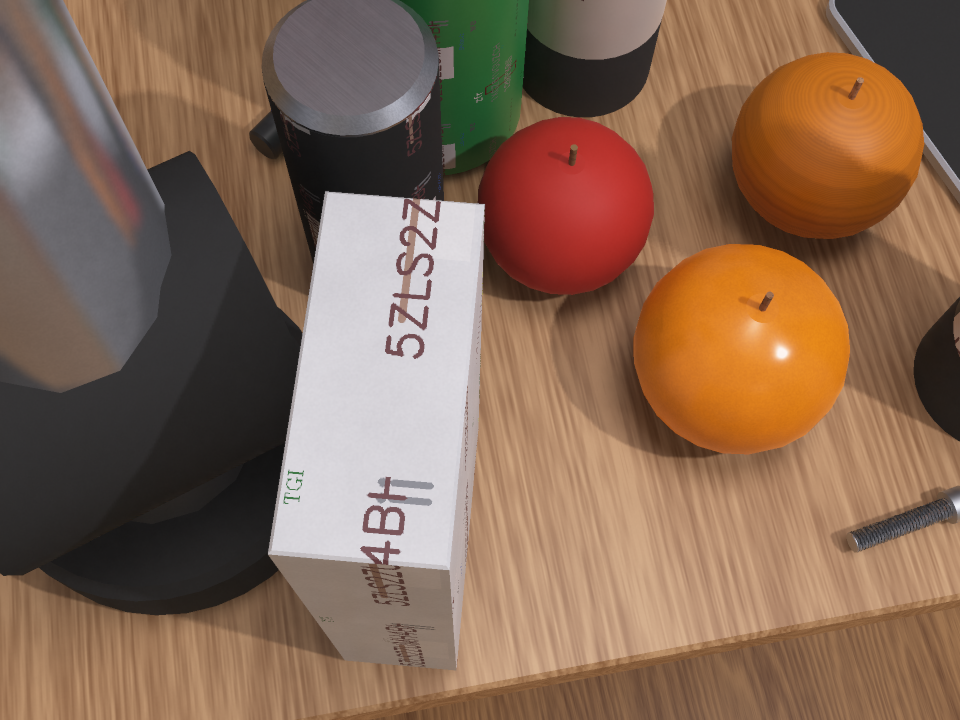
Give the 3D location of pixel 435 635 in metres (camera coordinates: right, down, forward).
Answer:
(-0.013, 0.080, 0.332)

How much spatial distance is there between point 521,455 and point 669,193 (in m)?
0.131

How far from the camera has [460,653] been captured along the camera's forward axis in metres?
0.405

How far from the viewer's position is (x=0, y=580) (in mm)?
413

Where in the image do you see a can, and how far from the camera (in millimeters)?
(355, 102), 333 millimeters

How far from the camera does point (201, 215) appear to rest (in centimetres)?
31.3

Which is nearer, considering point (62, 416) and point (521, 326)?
point (62, 416)

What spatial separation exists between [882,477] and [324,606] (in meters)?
0.233

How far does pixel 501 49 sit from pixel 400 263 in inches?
6.58

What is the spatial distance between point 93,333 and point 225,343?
1.37 inches

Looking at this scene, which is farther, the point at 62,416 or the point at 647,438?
the point at 647,438

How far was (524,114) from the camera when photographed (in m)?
0.491

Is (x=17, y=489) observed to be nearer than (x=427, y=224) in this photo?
No

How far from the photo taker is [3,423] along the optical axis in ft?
0.974

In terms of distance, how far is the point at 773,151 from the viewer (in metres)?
0.424

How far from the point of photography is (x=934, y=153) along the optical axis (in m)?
0.477

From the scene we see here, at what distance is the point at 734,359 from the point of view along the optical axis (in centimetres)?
37.8

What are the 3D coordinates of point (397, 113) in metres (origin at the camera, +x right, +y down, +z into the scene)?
(-0.024, -0.072, 0.335)
